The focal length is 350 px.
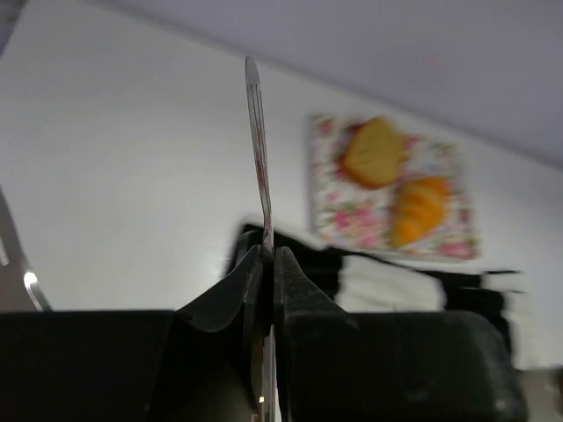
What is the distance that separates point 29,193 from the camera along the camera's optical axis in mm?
360

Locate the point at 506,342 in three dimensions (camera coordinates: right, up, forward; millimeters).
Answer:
(334, -190, 511)

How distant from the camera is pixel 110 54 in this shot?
0.454 metres

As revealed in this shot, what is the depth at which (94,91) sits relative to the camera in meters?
0.428

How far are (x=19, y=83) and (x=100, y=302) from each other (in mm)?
277

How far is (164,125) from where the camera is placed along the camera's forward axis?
448 mm

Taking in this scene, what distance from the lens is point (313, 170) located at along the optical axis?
1.680 ft

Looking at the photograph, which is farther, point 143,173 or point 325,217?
point 325,217

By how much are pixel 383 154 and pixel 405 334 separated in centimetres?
53.4

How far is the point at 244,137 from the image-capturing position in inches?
19.20

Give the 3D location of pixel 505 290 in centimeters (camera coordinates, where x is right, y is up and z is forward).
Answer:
(36.3, -12.3, 55.9)

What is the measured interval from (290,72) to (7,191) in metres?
0.420

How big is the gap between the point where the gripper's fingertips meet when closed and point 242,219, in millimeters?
296

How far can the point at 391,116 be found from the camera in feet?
2.049

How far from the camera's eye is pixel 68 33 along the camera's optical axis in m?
0.441

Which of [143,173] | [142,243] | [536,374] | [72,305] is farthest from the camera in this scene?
[536,374]

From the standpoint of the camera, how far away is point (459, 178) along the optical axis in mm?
626

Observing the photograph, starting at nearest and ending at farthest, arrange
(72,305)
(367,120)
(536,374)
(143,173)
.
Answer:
(72,305), (143,173), (536,374), (367,120)

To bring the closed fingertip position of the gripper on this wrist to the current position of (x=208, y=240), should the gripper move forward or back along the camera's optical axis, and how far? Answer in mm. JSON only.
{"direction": "forward", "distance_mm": 265}

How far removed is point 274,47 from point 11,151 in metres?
0.369

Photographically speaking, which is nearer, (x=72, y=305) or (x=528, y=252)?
(x=72, y=305)

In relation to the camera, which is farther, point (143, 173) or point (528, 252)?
point (528, 252)

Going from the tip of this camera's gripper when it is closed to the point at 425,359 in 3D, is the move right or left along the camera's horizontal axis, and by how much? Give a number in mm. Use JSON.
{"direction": "right", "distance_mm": 18}

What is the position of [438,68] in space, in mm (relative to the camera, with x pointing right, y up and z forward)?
(244, 233, 539)

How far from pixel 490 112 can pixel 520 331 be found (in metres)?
0.381

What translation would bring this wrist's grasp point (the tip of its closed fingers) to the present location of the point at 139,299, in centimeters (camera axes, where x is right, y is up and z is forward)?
(-14.8, -7.2, 21.4)

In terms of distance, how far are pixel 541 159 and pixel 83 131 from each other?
0.875m
